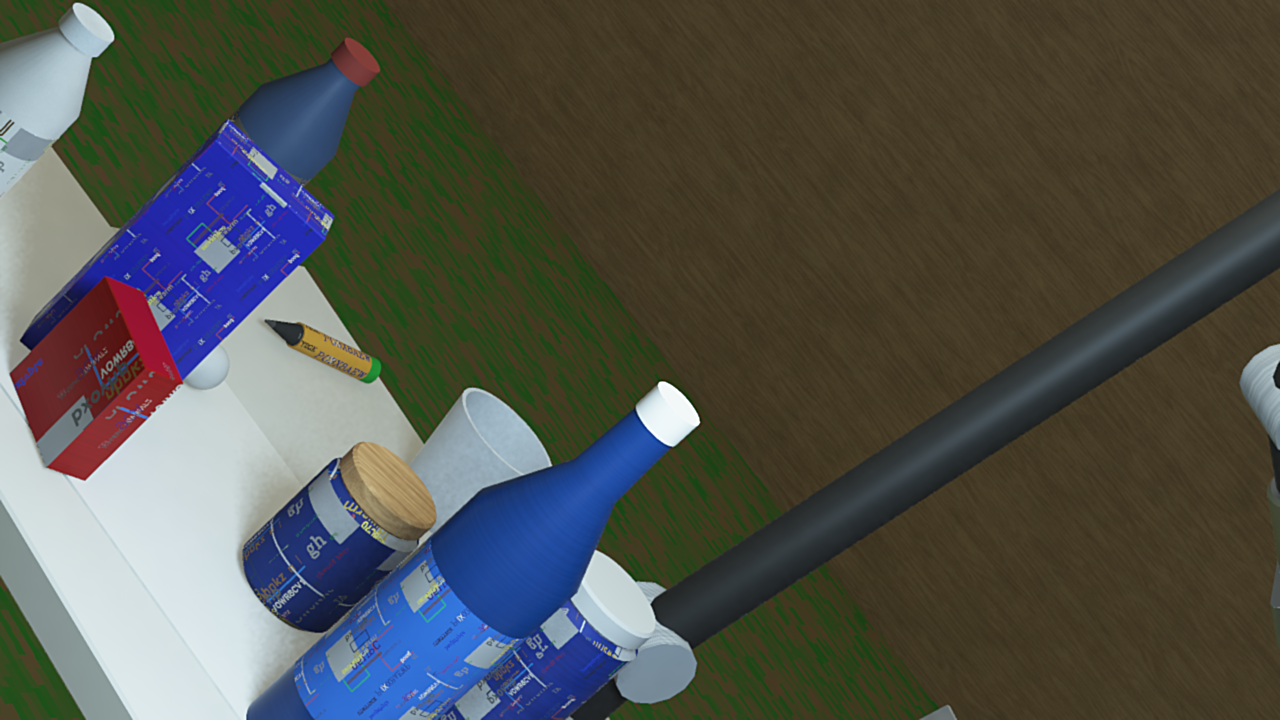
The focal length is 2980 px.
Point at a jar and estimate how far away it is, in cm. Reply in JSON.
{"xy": [338, 538], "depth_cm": 171.6}
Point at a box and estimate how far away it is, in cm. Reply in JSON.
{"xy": [204, 247], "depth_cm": 171.4}
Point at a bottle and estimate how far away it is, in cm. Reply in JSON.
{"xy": [476, 583], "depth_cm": 156.8}
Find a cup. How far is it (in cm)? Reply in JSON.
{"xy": [475, 452], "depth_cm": 196.0}
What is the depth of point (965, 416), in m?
1.807
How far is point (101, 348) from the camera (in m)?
1.663
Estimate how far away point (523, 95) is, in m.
5.168
